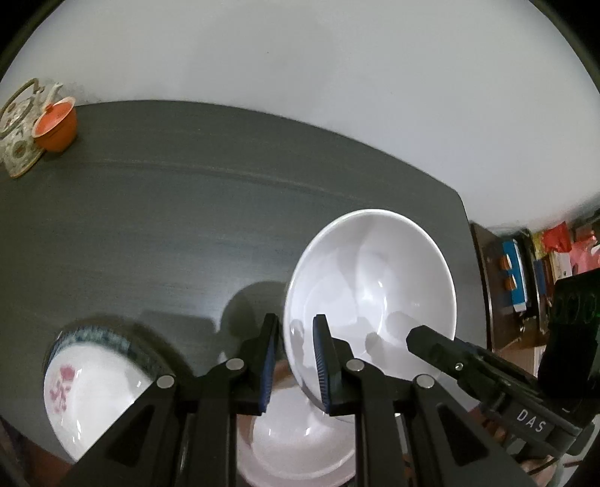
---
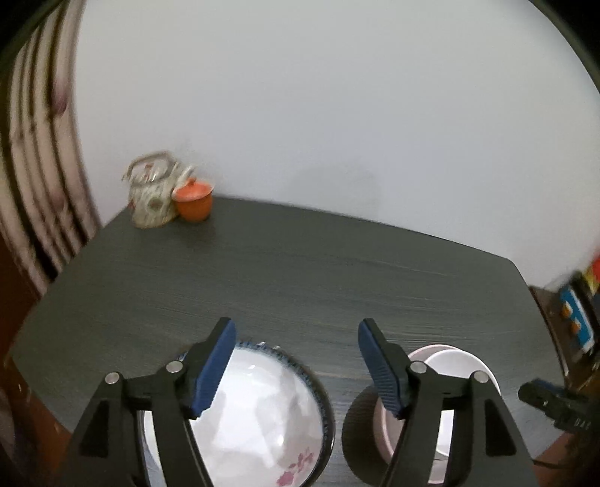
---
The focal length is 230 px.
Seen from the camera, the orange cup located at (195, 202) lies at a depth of 426 mm.
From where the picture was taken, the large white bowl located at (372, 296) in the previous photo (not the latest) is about 173 mm away.
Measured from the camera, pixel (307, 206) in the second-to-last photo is 321 mm away.
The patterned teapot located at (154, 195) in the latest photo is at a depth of 407 mm.
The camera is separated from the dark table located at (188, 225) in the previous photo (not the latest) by 250 mm.
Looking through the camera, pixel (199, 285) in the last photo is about 337 mm away.
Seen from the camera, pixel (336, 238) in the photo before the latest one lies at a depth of 142 mm.
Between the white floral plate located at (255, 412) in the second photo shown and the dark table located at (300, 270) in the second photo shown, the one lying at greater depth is the dark table.
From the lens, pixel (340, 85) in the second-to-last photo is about 297 mm away.
